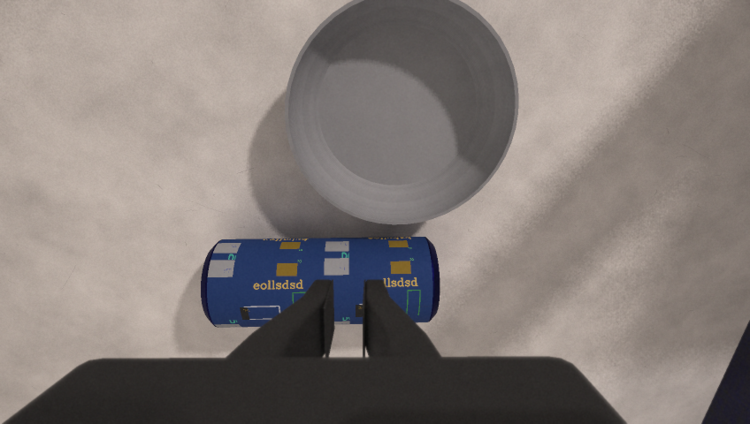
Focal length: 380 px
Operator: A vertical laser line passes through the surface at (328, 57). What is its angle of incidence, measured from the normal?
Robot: Approx. 46 deg.
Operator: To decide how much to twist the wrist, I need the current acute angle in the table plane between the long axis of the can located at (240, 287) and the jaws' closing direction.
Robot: Approx. 1 deg.
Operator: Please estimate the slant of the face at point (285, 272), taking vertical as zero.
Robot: Approx. 42 deg.
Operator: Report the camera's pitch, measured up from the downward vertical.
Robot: Approx. 27 deg.
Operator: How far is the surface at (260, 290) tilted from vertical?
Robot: Approx. 63 deg.
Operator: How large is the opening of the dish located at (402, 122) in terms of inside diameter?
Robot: Approx. 11.2 cm.
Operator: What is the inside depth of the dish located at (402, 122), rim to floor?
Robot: Approx. 2.4 cm.
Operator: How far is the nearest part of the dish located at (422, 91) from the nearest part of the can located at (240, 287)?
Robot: Approx. 1.6 cm.
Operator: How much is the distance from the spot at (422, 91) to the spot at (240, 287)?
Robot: Approx. 14.6 cm.
